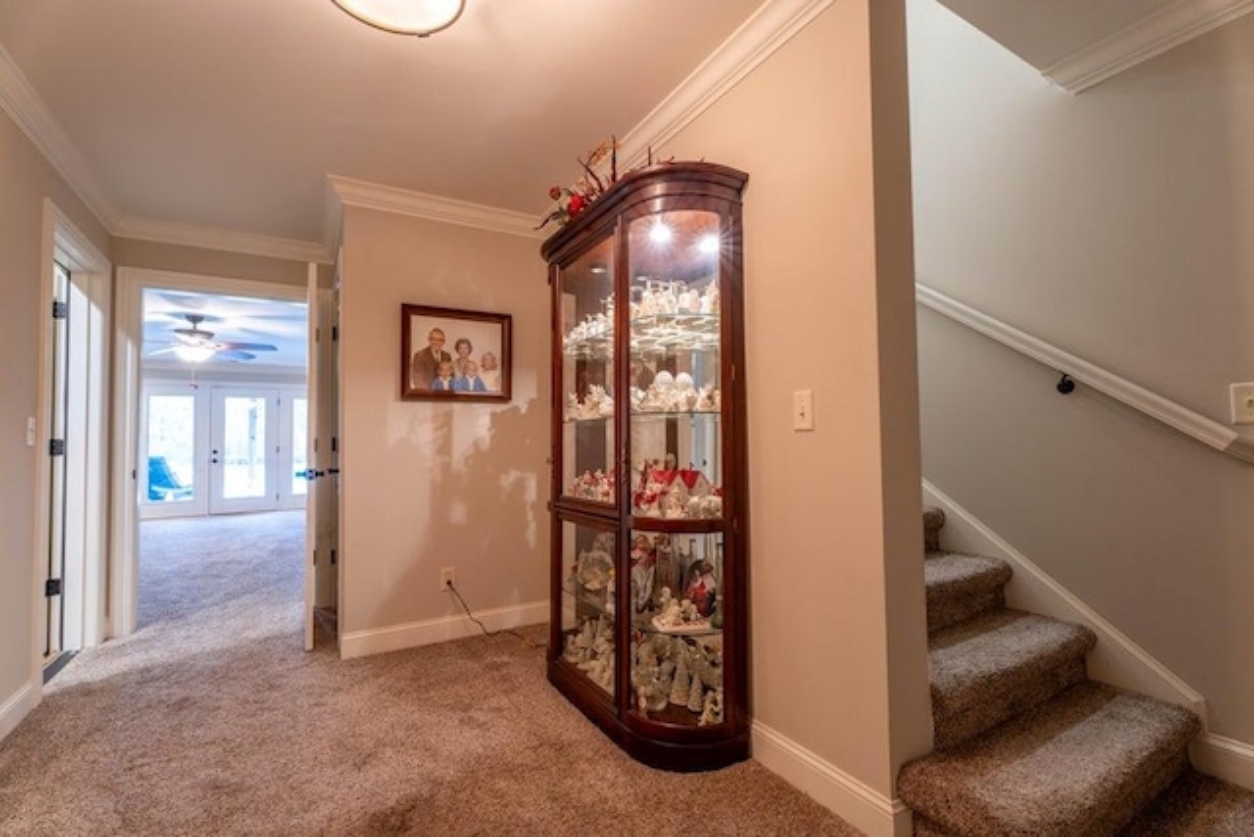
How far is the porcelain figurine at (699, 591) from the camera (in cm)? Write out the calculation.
Edges: (704, 559), (701, 616)
Physical size ≈ 19.5 cm
Apparent size = √((704 - 701)² + (616 - 559)²) = 57 px
Focal length ≈ 570 px
Distance from the camera = focal length × physical size / apparent size = 570 × 19.5 / 57 = 195.0 cm
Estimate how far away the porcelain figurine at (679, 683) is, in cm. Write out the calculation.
Edges: (684, 655), (678, 705)
Physical size ≈ 17.8 cm
Apparent size = √((684 - 678)² + (705 - 655)²) = 50 px
Distance from the camera = focal length × physical size / apparent size = 570 × 17.8 / 50 = 202.9 cm
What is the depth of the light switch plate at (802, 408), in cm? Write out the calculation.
Edges: (802, 390), (804, 431)
Physical size ≈ 12.4 cm
Apparent size = √((804 - 802)² + (431 - 390)²) = 41 px
Distance from the camera = focal length × physical size / apparent size = 570 × 12.4 / 41 = 172.4 cm
